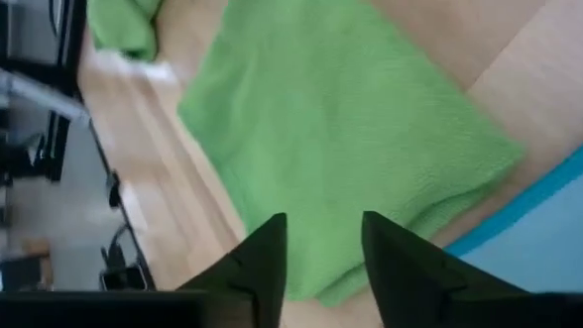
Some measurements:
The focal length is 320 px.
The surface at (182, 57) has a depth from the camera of 12.6 inches.
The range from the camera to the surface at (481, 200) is 5.5 inches.
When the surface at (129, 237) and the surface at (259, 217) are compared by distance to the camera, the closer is the surface at (259, 217).
